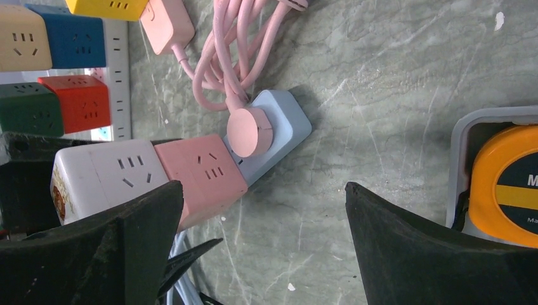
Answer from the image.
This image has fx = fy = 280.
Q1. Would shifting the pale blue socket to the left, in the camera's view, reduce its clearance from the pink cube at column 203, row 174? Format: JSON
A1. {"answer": "yes"}

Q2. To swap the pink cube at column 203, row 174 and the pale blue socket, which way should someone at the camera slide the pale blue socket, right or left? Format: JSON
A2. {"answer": "left"}

